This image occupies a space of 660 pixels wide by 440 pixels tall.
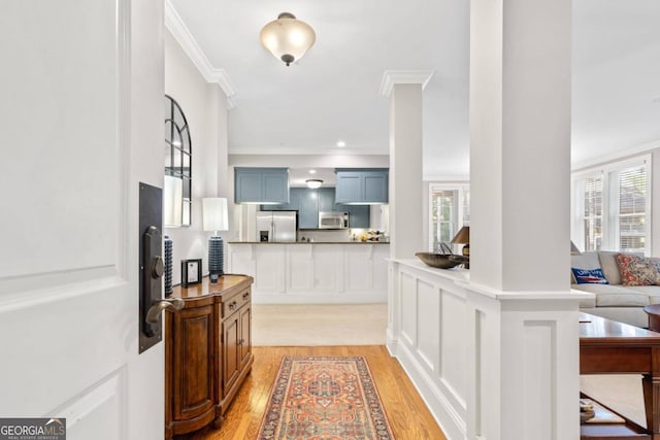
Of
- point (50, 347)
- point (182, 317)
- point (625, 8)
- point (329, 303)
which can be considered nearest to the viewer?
point (50, 347)

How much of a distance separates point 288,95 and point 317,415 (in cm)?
316

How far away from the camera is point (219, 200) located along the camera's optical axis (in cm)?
272

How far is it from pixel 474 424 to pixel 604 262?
14.2ft

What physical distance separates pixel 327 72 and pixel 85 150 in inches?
114

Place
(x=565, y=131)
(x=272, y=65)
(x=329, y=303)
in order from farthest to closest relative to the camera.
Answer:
(x=329, y=303) → (x=272, y=65) → (x=565, y=131)

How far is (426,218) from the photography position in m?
8.00

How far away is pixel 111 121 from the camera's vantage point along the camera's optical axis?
0.62m

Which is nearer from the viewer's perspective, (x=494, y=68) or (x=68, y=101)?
(x=68, y=101)

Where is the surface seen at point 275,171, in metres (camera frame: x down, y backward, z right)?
(-0.89, -5.88, -1.00)

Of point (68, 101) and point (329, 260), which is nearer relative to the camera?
point (68, 101)

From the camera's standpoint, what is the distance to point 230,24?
7.79 ft

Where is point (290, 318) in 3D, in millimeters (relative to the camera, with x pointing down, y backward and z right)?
(1337, -4316, -536)

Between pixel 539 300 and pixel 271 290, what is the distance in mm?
4409

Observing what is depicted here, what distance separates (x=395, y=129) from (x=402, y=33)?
2.85 ft

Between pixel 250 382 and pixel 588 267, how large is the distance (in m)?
4.52

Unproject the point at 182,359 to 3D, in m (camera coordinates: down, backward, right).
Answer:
(0.76, -1.74, -0.80)

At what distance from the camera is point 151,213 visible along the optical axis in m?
0.75

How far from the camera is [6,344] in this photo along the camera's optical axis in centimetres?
40

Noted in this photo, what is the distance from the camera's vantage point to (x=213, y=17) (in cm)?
229

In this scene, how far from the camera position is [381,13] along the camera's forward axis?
88.7 inches

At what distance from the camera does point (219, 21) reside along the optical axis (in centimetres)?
233

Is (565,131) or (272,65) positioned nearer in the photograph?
(565,131)
